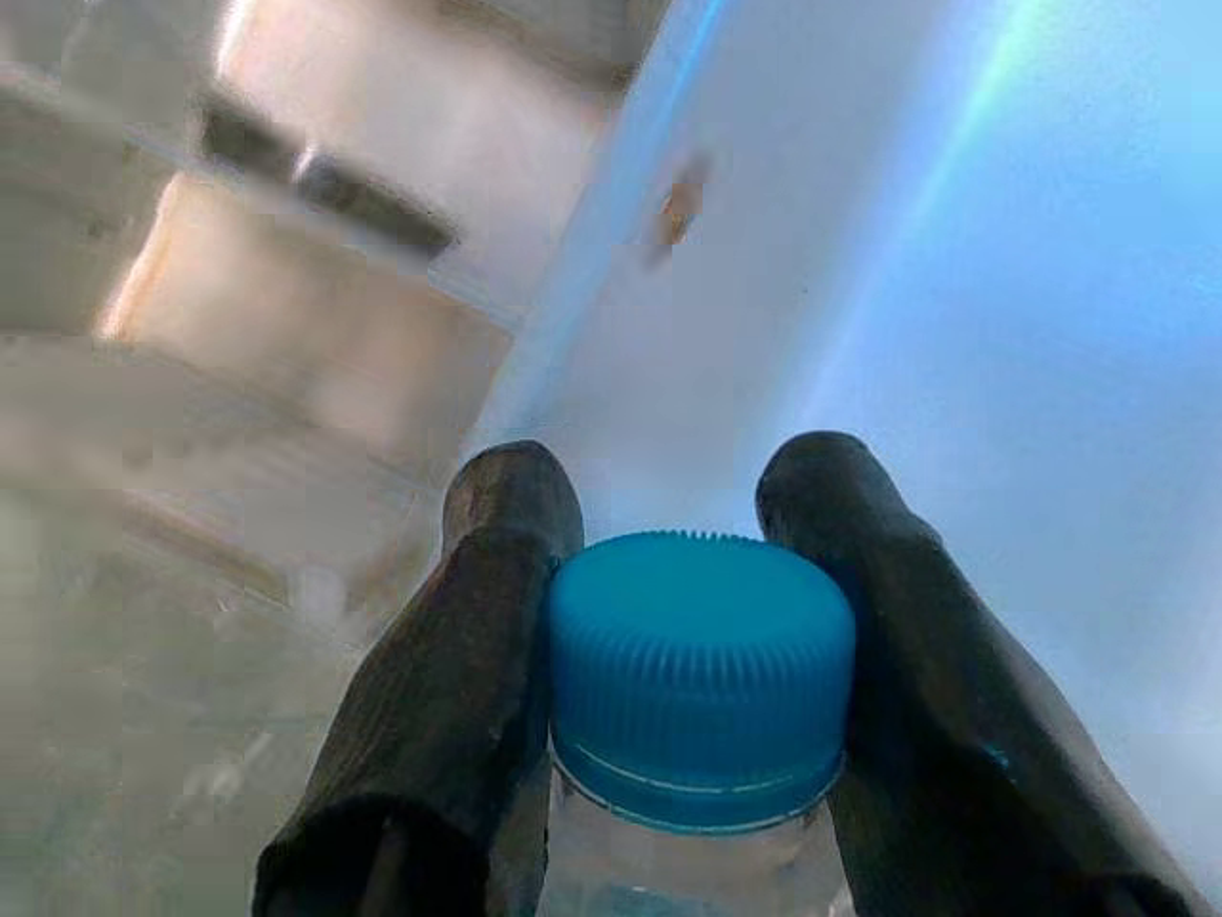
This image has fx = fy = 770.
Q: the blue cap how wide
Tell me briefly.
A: 1.0 inches or so.
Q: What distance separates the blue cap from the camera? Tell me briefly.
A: The camera is 2.5 inches from the blue cap.
